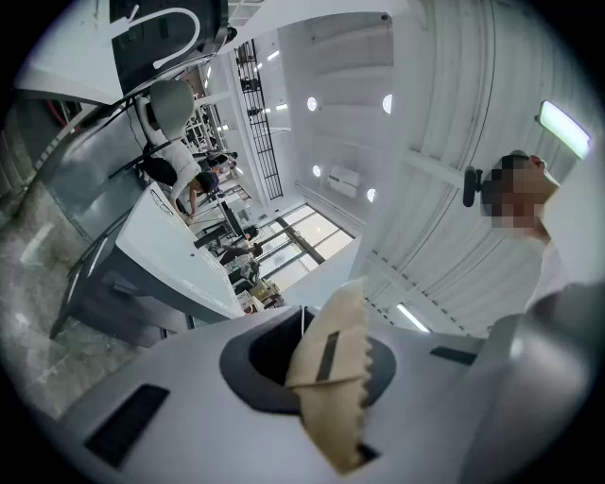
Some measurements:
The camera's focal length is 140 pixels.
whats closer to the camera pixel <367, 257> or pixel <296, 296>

pixel <367, 257>

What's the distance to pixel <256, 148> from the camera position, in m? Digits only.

4.99

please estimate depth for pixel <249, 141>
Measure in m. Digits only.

4.58

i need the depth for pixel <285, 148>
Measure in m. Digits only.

5.77

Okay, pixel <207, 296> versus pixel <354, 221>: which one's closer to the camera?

pixel <207, 296>

